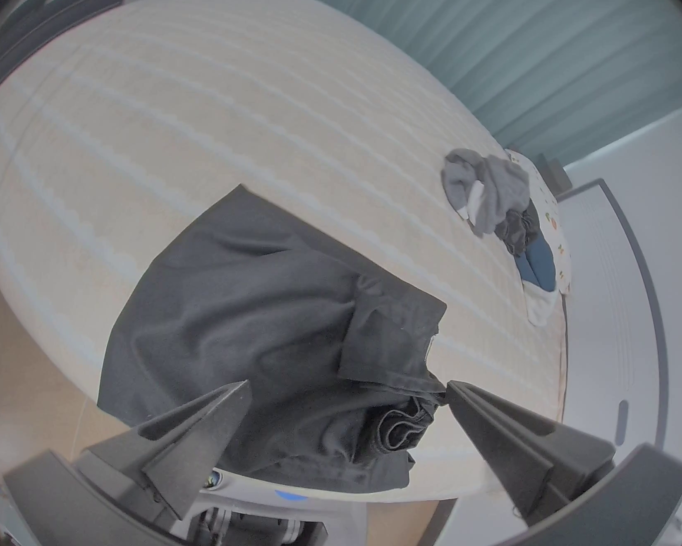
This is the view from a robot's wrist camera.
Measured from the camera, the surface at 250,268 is 16.6 cm away.
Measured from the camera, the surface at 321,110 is 29.1 cm away.
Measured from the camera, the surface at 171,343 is 12.6 cm away.
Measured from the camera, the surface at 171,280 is 13.8 cm away.
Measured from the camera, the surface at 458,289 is 31.8 cm away.
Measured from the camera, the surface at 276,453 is 13.5 cm away.
